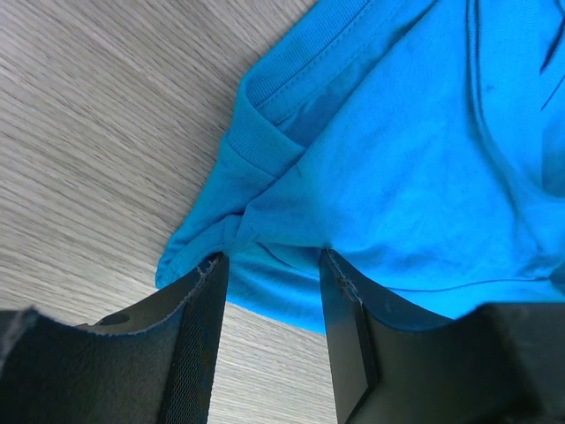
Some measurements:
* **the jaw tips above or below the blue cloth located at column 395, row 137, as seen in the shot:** below
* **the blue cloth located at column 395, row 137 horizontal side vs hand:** right
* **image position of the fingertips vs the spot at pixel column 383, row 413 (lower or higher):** higher
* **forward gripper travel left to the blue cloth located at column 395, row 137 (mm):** 36
